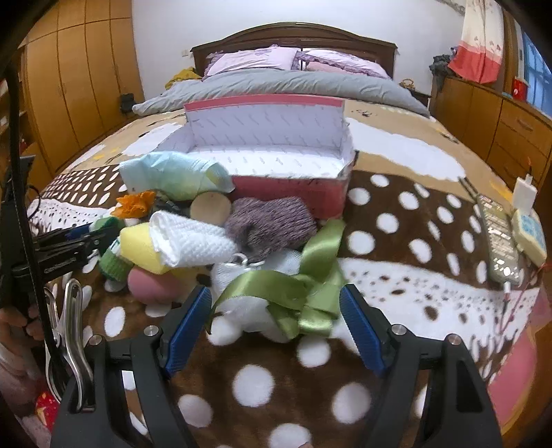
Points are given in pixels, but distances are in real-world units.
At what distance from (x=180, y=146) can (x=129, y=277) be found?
0.272 meters

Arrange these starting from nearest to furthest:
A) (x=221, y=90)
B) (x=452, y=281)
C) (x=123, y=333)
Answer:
(x=123, y=333)
(x=452, y=281)
(x=221, y=90)

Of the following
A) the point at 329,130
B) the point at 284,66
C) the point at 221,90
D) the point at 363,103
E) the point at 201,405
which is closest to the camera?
the point at 201,405

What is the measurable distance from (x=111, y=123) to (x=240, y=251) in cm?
268.9

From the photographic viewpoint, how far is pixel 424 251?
0.176 meters

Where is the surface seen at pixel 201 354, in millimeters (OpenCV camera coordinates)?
(-53, 86, 125)

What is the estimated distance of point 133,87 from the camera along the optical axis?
1742 mm

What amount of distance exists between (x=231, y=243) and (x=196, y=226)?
0.032 meters

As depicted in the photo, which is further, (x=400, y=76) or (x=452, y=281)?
(x=400, y=76)

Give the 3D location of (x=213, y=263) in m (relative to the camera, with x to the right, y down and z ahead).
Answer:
(-0.047, 0.023, 0.151)

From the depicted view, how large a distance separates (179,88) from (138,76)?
5.398ft

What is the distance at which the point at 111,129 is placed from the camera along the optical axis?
1.670m

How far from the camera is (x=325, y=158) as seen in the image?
0.299 meters

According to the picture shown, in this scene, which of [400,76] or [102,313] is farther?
[400,76]

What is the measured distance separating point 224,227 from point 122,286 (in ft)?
0.396

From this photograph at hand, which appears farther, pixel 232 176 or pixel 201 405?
pixel 232 176

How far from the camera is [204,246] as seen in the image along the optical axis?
143 mm

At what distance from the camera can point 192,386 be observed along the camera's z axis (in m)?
0.107

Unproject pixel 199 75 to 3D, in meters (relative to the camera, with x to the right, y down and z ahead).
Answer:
(-0.862, -1.756, 1.788)

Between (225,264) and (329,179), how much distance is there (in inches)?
4.51

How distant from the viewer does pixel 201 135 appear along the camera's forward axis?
1.161 ft

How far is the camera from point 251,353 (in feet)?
0.418

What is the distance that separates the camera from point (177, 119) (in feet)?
2.236
